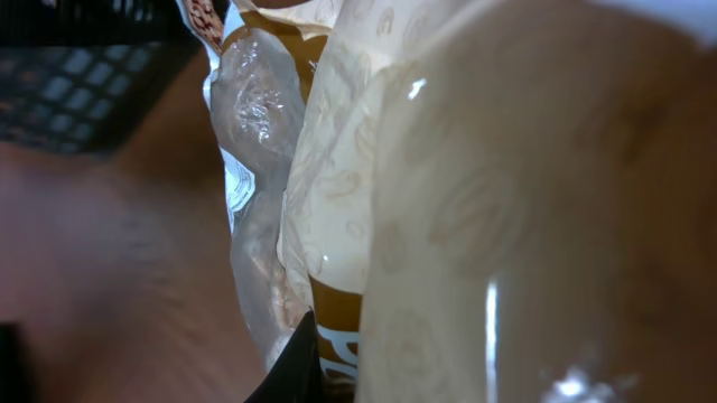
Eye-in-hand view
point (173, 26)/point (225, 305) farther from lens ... point (173, 26)
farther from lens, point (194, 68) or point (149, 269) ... point (194, 68)
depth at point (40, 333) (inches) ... 17
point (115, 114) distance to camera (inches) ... 17
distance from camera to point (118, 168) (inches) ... 18
